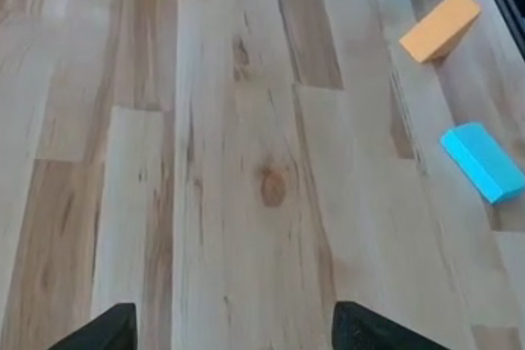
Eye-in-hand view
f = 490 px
Because of the orange block at (441, 26), which side of the frame is the risky lane, left or right?
1: right 2: left
-> 1
Is a leftward sweep from the image centre the one that risks meeting the teal block at (484, 162)?
1: yes 2: no
-> 2
